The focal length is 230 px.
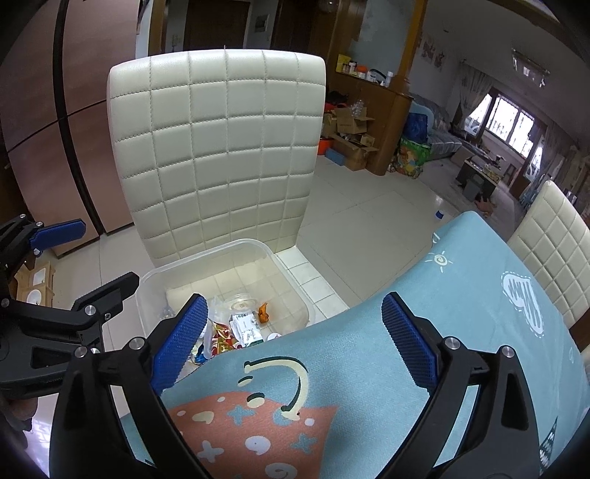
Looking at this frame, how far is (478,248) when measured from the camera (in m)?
0.313

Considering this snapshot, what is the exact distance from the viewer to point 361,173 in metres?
2.051

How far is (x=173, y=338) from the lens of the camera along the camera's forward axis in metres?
0.076

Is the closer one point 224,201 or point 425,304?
point 425,304

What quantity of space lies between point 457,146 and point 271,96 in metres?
4.460

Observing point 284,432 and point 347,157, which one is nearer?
point 284,432

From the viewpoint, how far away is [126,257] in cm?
100.9

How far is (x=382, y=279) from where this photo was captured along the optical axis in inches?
48.05

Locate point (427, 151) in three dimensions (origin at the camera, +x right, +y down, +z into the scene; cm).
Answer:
(147.0, -94.1, 209.0)

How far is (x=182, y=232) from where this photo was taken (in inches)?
16.05

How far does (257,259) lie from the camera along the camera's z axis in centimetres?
45.5

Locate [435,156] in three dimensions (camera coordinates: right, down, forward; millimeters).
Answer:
(2101, -1196, 2780)

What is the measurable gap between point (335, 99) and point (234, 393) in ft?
7.803

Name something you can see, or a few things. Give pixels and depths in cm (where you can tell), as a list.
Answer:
- orange scrap (264, 313): 45.9 cm
- cream quilted chair (221, 147): 35.2 cm
- light blue cartoon cloth (461, 295): 23.3 cm
- clear plastic bin (207, 254)

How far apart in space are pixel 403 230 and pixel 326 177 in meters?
0.775

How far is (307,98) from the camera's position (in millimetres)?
364

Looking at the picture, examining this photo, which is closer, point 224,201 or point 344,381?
point 344,381

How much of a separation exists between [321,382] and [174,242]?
37.8cm
